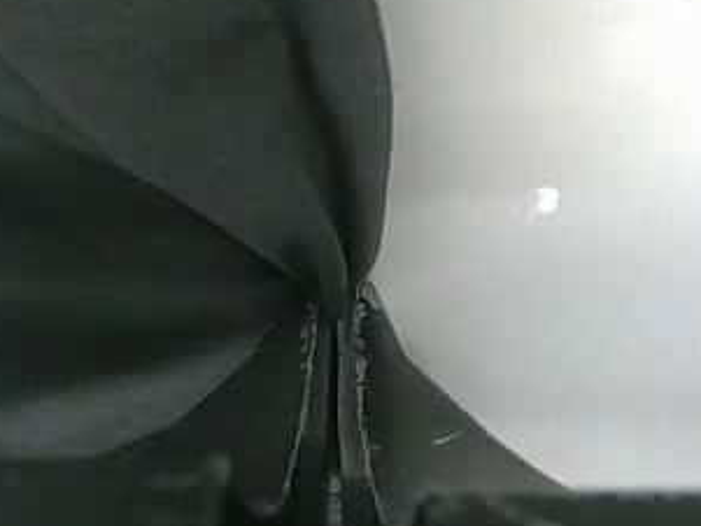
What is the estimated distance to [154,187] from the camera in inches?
5.21

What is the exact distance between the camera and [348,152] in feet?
0.41

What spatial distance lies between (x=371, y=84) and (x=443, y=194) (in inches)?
0.88

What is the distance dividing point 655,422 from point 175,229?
0.10 metres

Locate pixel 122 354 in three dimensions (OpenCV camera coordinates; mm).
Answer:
(-37, 15, 149)

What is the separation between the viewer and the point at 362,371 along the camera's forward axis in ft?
0.34

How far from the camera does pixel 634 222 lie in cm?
13.4

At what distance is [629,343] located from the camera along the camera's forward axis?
0.16 m

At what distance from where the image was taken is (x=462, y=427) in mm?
90

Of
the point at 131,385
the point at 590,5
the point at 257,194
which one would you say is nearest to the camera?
the point at 590,5

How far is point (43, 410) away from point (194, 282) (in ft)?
0.12

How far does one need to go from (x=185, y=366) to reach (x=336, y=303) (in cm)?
2.9

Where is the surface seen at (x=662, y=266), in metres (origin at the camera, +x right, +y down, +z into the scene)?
(0.048, 0.000, 0.141)

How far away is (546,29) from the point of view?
110mm

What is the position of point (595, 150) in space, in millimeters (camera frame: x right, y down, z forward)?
(33, -16, 124)

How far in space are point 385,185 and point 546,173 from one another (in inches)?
0.89

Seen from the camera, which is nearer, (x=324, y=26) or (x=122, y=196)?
(x=324, y=26)

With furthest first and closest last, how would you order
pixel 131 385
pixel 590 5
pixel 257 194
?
pixel 131 385, pixel 257 194, pixel 590 5

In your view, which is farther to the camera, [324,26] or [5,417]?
[5,417]

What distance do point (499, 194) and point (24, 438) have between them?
9.1cm

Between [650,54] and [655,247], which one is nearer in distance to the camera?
[650,54]

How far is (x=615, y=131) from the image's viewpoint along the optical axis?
12.1 cm

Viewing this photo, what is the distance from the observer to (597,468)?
0.612 feet
